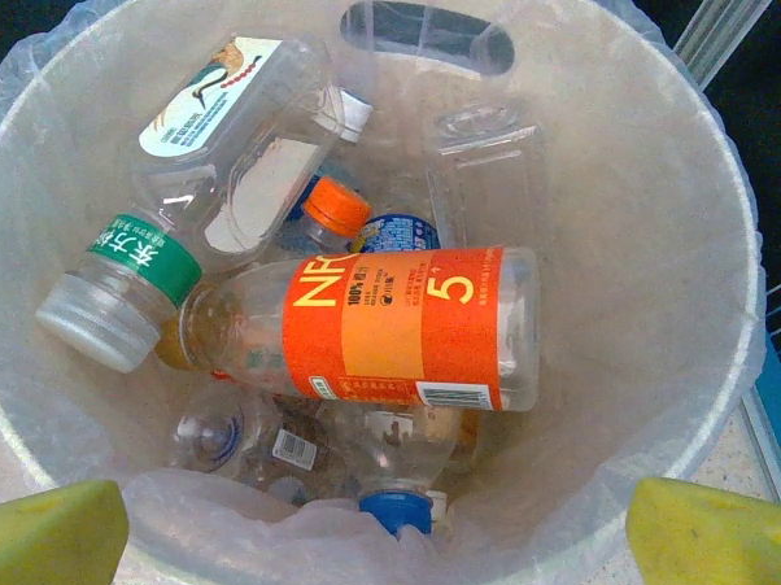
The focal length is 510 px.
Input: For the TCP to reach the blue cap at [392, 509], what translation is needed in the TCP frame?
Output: right by 0.8cm, down by 8.9cm and forward by 8.2cm
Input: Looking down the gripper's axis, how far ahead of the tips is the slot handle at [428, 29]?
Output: roughly 22.1cm
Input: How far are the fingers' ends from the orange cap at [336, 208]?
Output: roughly 17.2cm
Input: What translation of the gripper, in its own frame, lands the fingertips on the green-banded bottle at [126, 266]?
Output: left by 8.8cm, up by 0.8cm and forward by 10.1cm
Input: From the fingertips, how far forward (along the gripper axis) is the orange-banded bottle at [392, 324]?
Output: roughly 7.9cm
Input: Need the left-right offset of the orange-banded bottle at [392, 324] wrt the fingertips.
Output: right by 0.6cm
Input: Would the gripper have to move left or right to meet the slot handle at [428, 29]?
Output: right
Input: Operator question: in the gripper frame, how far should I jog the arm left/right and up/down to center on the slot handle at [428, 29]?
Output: right by 2.8cm and up by 9.0cm
